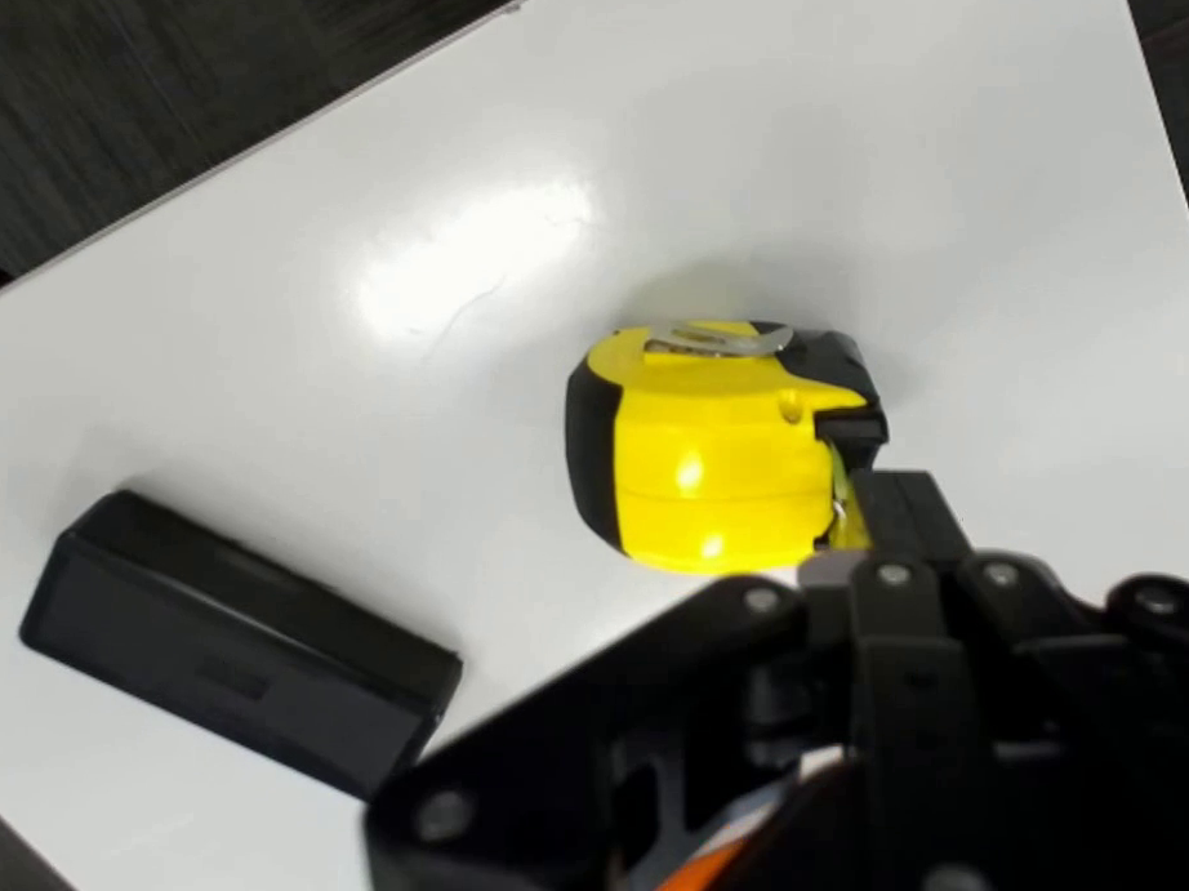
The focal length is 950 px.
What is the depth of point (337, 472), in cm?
29.2
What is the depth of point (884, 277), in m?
0.269
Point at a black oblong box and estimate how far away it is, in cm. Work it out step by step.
Position in the image: (168, 611)
Endpoints: (50, 555), (431, 733)
Span in pixels = √((431 − 50)² + (733 − 555)²) = 421 px
Actual span ≈ 11.9 cm
Depth = focal length × actual span / span in pixels = 950 × 11.9 / 421 = 26.9 cm
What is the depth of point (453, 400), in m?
0.282
